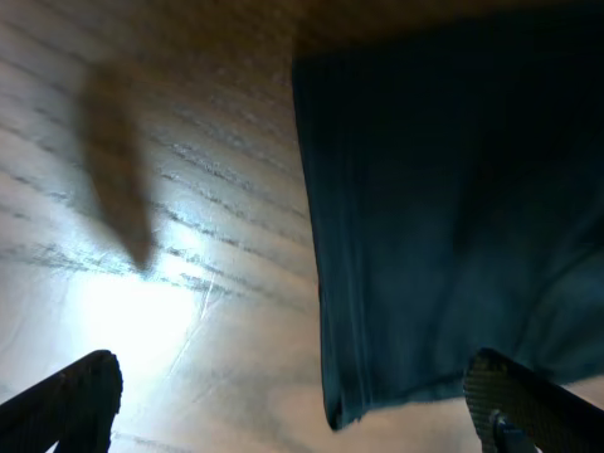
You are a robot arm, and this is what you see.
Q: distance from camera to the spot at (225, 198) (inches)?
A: 4.1in
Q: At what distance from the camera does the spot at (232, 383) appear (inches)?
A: 5.4in
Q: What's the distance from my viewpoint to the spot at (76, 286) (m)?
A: 0.110m
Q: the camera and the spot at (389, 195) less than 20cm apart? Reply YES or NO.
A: YES
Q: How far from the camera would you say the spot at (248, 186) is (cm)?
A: 10.5cm
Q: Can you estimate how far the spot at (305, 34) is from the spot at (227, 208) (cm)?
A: 4.6cm
